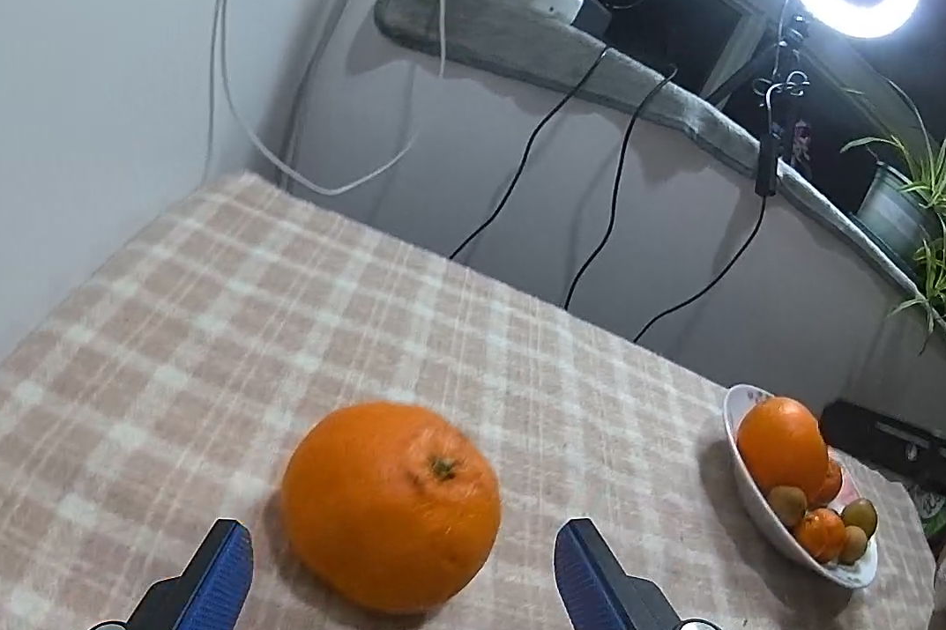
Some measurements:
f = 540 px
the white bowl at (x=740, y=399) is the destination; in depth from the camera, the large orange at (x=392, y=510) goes farther
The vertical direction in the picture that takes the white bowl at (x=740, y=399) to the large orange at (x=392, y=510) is down.
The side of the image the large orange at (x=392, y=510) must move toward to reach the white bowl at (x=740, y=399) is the right.
